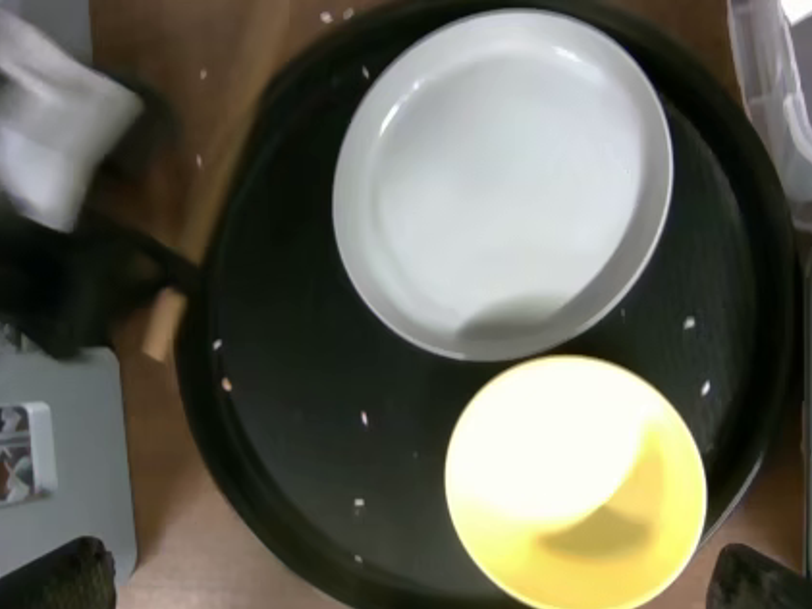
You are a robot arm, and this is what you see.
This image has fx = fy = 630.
My fingers vs the plate at pixel (500, 195): how far apart, left to right in centimeters? No need to be exact. Return JSON. Count right as positive.
=> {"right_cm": 5}
how far do the fingers have to go forward to get to the plate at pixel (500, 195)
Measure in centimeters. No need to be exact. Return JSON.
=> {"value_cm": 28}
